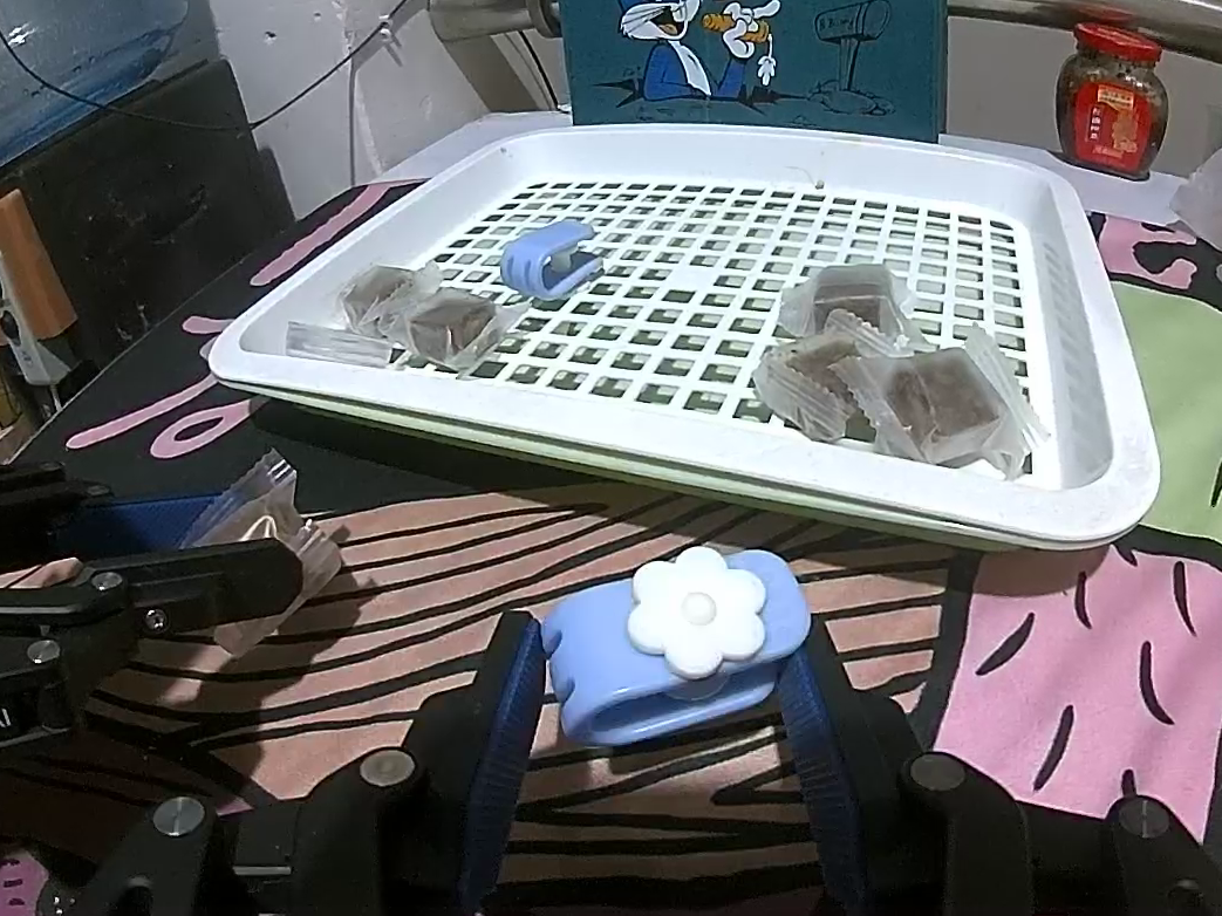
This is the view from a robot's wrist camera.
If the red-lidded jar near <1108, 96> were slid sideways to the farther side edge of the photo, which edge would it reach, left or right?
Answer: left
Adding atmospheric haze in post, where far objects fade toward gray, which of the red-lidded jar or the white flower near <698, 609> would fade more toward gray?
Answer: the red-lidded jar
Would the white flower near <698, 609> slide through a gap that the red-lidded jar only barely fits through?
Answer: yes
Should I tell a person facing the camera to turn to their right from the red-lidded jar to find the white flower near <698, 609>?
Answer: yes
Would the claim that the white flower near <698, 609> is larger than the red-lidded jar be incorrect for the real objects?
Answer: yes
